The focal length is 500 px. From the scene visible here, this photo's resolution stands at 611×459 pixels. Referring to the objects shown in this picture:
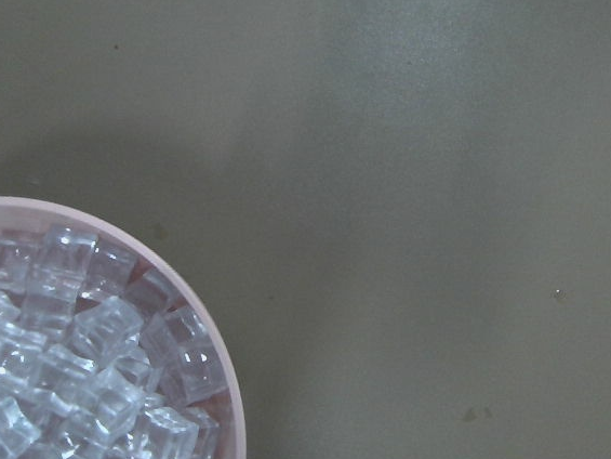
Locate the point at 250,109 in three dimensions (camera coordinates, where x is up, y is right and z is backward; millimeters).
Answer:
(72, -33, -299)

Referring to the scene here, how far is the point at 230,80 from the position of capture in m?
0.299

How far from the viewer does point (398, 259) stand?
0.296m

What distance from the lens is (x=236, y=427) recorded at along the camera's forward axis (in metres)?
0.198

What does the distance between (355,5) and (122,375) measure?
0.245 metres

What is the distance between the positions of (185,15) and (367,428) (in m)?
0.268

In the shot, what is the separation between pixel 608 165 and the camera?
0.300 meters

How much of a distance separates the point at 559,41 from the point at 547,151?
6.8cm

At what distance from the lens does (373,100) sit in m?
0.300

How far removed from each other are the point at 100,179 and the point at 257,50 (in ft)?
0.401

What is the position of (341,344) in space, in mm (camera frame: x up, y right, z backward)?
(-67, 21, -294)

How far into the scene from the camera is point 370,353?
0.294 meters

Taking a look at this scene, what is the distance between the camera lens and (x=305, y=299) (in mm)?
295

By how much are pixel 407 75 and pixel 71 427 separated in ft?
0.848

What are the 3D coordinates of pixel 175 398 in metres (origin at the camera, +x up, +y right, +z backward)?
(-0.081, -0.062, -0.240)

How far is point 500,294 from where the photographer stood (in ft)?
0.972

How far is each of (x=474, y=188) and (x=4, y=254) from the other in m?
0.254

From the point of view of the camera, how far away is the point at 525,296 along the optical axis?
0.973 ft
